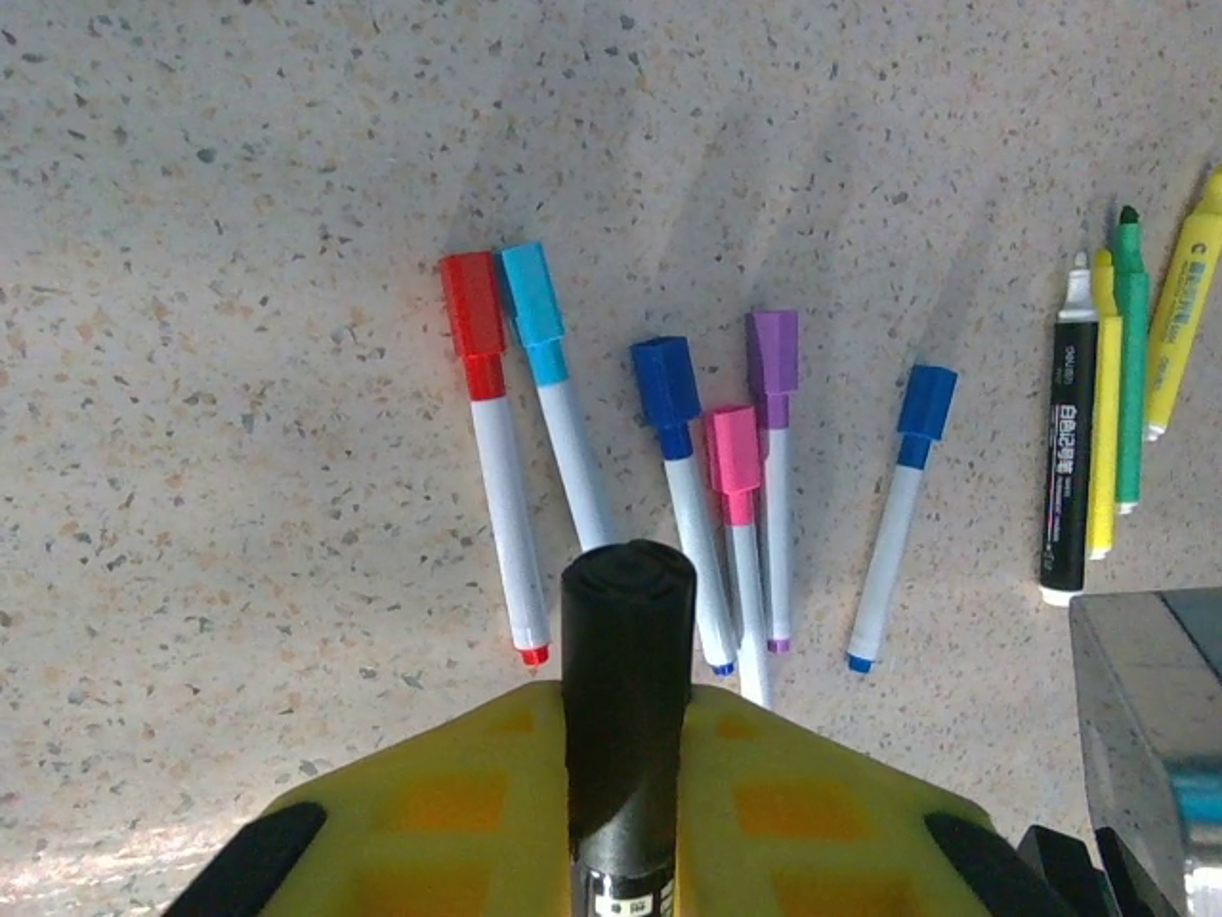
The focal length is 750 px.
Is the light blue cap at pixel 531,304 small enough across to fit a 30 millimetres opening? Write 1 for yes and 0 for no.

1

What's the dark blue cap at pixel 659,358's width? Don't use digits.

fifteen millimetres

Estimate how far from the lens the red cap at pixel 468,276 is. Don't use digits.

one hundred seventy-three millimetres

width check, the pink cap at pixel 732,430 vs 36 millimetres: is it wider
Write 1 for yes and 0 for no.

0

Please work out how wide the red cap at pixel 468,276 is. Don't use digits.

twelve millimetres

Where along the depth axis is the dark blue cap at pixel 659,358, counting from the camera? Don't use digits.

one hundred ninety-eight millimetres

